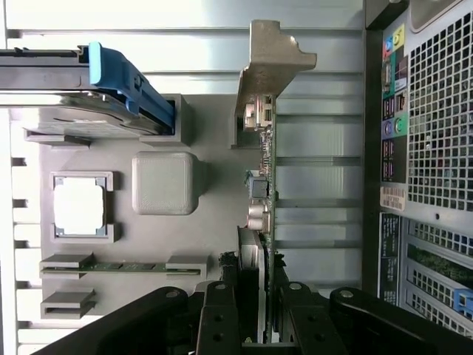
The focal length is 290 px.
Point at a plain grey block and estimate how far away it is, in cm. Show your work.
Location: (164, 183)
Opposite edges: (169, 151), (169, 215)
Span in pixels = 215 − 151 = 64 px
Real span ≈ 2.9 cm
Distance = focal length × real span / span in pixels = 290 × 2.9 / 64 = 13.1 cm
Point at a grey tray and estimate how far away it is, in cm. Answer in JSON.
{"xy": [215, 222], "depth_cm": 27.3}
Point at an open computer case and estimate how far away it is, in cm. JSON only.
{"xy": [436, 111], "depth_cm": 18.7}
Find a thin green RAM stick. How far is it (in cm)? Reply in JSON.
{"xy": [122, 267], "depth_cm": 25.8}
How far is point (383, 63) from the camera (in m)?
0.251
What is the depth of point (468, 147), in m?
0.162
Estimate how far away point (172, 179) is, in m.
0.130
